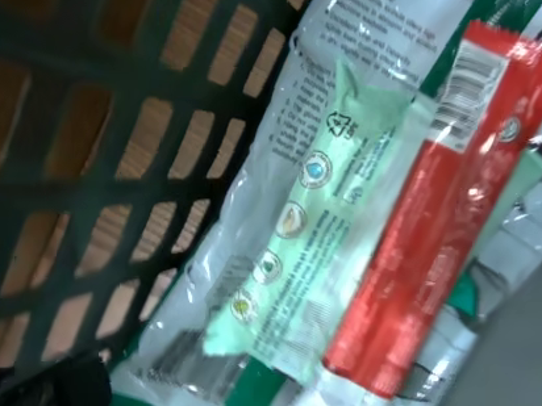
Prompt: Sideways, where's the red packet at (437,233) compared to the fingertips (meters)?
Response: Right: 0.034 m

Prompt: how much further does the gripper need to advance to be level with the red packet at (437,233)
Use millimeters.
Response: 46 mm

